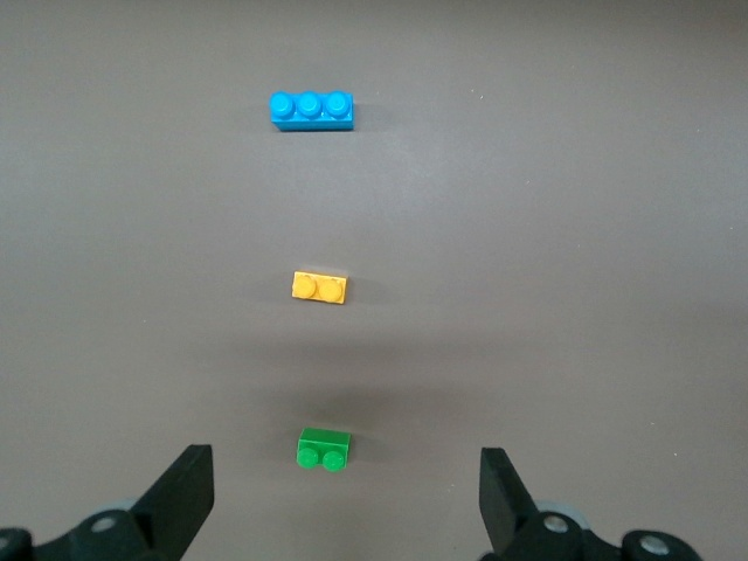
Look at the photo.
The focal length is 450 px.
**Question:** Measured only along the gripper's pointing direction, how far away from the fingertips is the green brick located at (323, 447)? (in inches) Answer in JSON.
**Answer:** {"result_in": 15.2}

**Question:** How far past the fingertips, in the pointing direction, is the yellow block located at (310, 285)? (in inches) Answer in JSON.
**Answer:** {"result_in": 14.8}

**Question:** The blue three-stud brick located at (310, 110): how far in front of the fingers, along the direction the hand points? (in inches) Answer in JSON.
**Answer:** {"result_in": 14.8}

